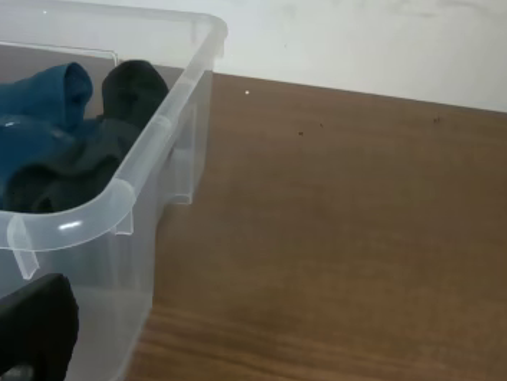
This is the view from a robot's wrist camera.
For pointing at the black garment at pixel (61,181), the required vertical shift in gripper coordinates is down.
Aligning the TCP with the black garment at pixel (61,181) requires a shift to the left.
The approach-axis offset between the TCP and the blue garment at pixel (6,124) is 23.3 centimeters.
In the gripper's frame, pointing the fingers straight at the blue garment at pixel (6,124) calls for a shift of 21.2 centimeters left and 6.6 centimeters down.
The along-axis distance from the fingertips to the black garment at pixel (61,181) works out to 13.7 centimeters.
